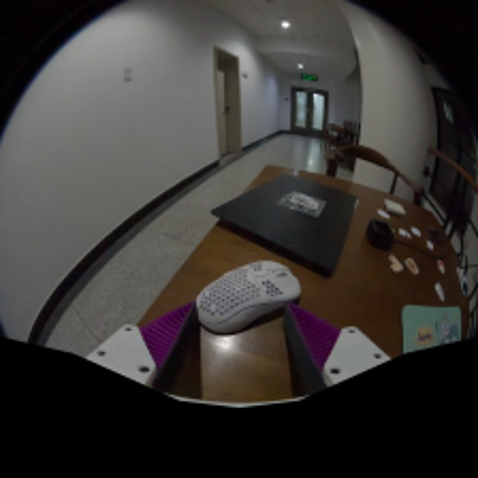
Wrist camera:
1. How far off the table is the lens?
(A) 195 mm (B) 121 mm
A
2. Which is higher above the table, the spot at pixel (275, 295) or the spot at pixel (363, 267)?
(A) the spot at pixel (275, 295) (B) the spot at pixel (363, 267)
A
